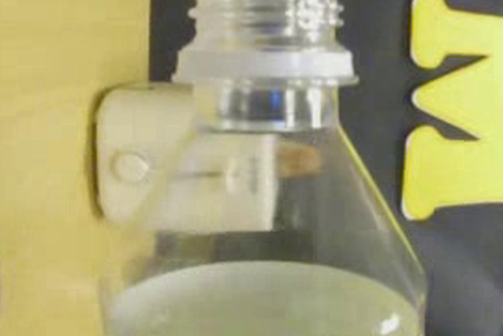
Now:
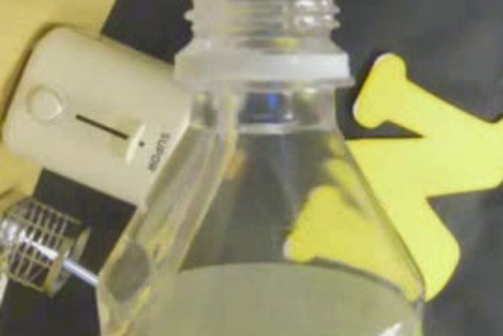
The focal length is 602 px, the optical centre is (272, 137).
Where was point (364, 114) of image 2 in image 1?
[424, 56]
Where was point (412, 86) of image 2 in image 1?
[457, 13]
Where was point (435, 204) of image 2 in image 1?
out of view
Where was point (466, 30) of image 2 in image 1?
out of view
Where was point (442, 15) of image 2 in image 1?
out of view
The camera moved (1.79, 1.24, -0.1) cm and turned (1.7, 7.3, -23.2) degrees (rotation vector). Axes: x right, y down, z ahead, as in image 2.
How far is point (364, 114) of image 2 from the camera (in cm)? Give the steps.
Match in image 1: (424, 56)
Lens distortion: too large to triangulate
Depth by eye ≈ 86.1 cm
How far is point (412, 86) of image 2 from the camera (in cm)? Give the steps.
Match in image 1: (457, 13)
Lens distortion: too large to triangulate
Depth by eye ≈ 85.6 cm
